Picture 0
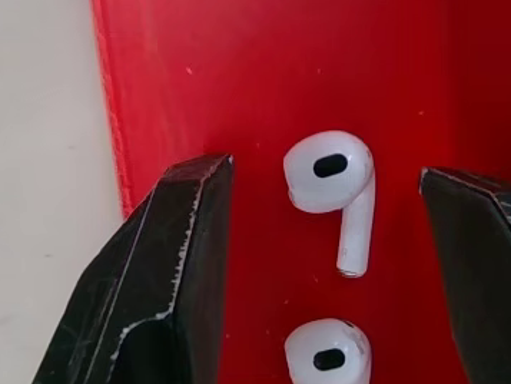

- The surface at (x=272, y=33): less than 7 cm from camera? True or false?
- False.
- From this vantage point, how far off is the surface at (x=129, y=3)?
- 10.2 cm.
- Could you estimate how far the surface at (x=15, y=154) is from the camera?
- 11.0 cm.
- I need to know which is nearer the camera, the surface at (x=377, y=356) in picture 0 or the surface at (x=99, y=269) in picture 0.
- The surface at (x=99, y=269) in picture 0.
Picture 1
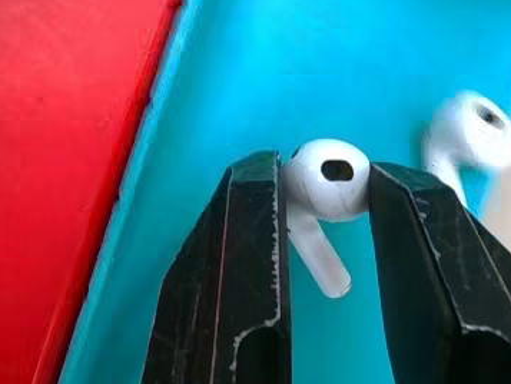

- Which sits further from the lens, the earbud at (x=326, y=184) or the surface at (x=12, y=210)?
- The surface at (x=12, y=210).
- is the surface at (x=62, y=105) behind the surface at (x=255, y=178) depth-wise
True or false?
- True.
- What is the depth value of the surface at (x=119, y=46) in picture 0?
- 10.4 cm.
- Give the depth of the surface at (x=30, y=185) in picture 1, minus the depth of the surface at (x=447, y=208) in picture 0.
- 3.1 cm.
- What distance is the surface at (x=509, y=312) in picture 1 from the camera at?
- 6.4 cm.
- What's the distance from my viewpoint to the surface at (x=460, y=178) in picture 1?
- 12.3 cm.
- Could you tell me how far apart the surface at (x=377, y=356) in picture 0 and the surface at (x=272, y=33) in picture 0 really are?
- 6.9 cm.
